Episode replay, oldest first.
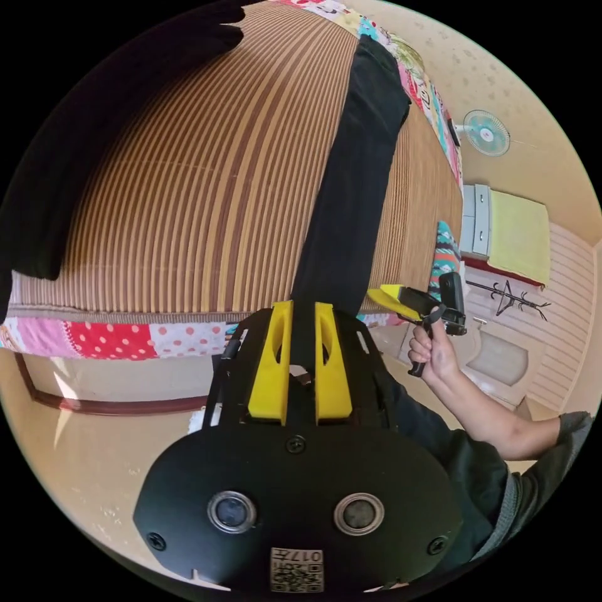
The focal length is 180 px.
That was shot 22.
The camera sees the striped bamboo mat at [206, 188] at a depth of 0.150 meters.
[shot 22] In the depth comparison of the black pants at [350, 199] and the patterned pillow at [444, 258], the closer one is the black pants.
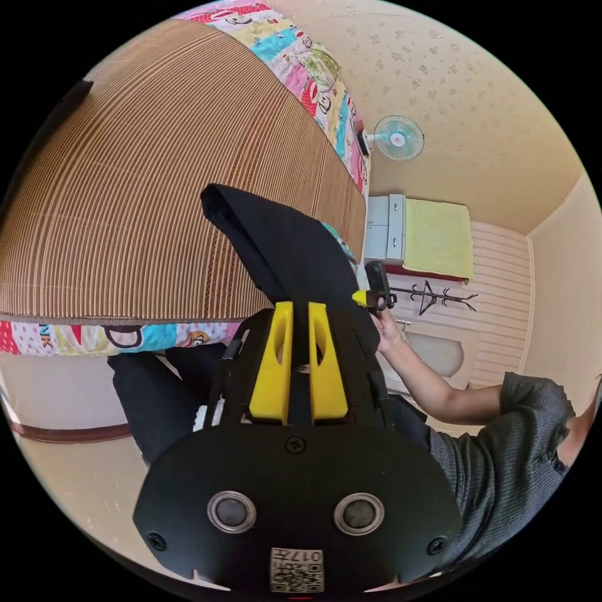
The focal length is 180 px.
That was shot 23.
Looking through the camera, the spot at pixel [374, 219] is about 1.850 meters away.
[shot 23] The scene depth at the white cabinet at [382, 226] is 1.791 meters.
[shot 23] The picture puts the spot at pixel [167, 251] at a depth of 0.238 meters.
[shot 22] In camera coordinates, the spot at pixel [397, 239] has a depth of 0.354 meters.
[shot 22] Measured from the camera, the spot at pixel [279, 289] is 0.240 meters away.
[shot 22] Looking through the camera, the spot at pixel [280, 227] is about 0.214 meters away.
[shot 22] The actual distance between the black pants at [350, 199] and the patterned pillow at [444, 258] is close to 0.573 meters.
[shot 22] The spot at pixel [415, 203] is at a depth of 0.382 meters.
